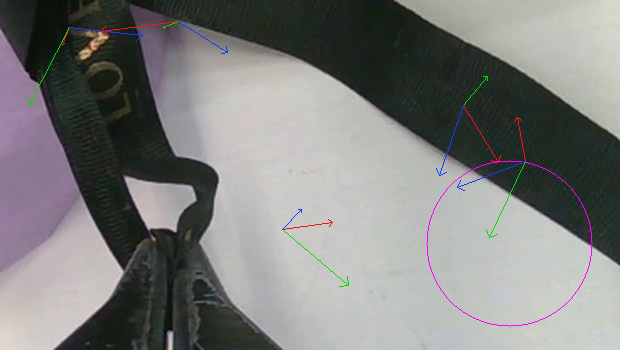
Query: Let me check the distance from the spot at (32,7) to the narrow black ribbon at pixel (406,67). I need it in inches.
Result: 3.3 inches.
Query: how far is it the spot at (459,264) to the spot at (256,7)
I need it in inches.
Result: 3.1 inches.
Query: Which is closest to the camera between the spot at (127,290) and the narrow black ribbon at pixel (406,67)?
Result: The spot at (127,290).
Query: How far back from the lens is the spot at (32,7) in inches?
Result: 5.4 inches.
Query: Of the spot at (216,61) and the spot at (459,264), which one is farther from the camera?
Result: The spot at (216,61).
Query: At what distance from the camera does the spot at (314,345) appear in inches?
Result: 8.1 inches.
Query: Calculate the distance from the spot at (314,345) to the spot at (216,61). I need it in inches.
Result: 3.3 inches.
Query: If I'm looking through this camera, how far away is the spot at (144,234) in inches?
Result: 6.0 inches.
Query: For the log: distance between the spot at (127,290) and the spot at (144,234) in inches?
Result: 1.6 inches.
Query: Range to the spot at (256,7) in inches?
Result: 7.0 inches.
